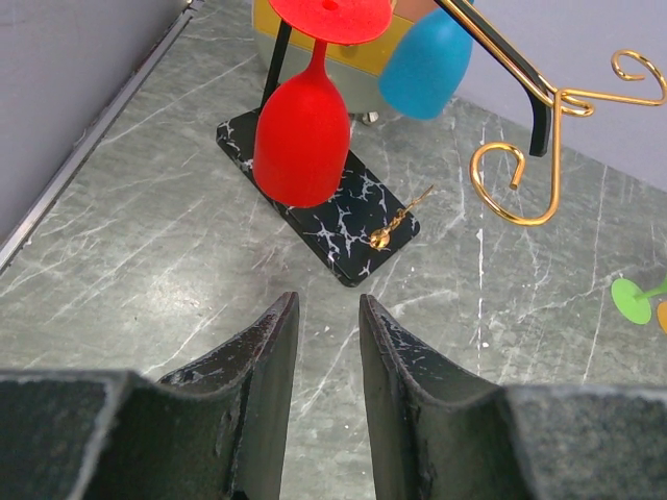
The surface at (x=159, y=52) has a depth from the camera of 566 millimeters.
From the surface at (x=384, y=260) to the surface at (x=295, y=103) it is 249 millimeters.
Measured from the camera, the closer of the surface at (x=90, y=47) and the surface at (x=649, y=205) is the surface at (x=90, y=47).
As the crow flies, the surface at (x=90, y=47) to the surface at (x=617, y=370) is 773 millimeters.
